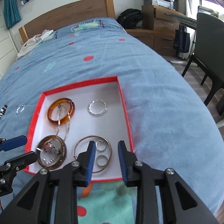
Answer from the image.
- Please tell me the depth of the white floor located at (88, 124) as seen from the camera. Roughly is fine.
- ~8 in.
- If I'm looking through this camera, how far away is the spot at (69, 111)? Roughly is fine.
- ~9 in.
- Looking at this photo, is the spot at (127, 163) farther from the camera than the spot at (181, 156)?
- No.
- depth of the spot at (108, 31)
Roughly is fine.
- ~29 in.
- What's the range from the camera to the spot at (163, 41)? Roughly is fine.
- ~47 in.
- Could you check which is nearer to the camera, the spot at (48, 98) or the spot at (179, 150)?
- The spot at (179, 150).
